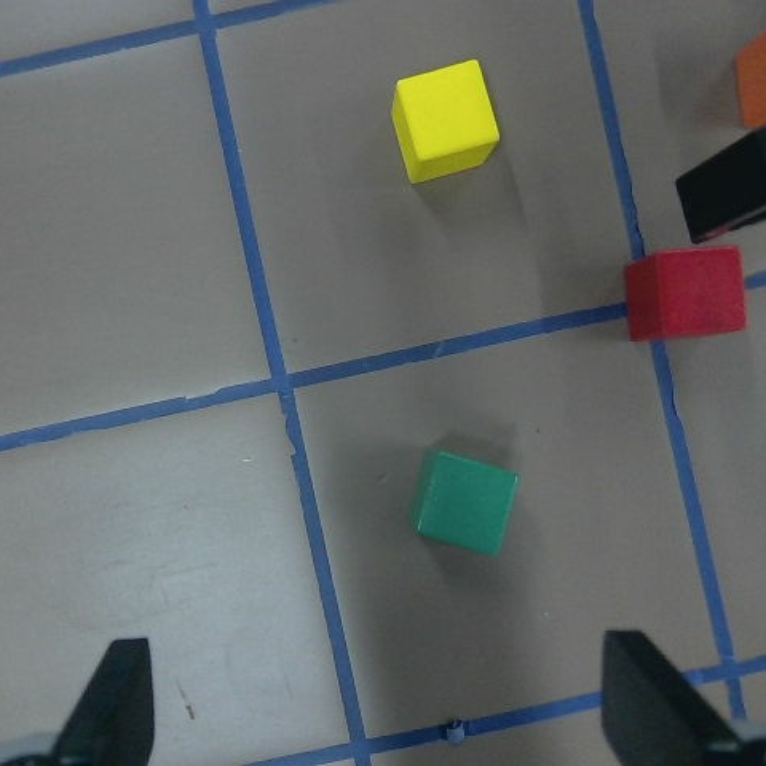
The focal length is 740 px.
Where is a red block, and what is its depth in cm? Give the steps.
Position in the image: (683, 294)
Endpoints: (681, 249), (689, 336)
Span in the image = sqrt((689 - 681)^2 + (336 - 249)^2) = 87 px
Physical span ≈ 5.0 cm
Depth = focal length * physical span / span in the image = 740 * 5.0 / 87 = 42.5 cm
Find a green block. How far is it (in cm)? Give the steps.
Position in the image: (463, 495)
Endpoints: (419, 489), (508, 515)
Span in the image = sqrt((508 - 419)^2 + (515 - 489)^2) = 93 px
Physical span ≈ 5.2 cm
Depth = focal length * physical span / span in the image = 740 * 5.2 / 93 = 41.4 cm
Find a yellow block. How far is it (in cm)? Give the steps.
Position in the image: (442, 112)
Endpoints: (431, 72), (458, 169)
Span in the image = sqrt((458 - 431)^2 + (169 - 72)^2) = 101 px
Physical span ≈ 5.8 cm
Depth = focal length * physical span / span in the image = 740 * 5.8 / 101 = 42.5 cm
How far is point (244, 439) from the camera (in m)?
0.475
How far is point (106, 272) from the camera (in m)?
0.478
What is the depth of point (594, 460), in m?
0.472
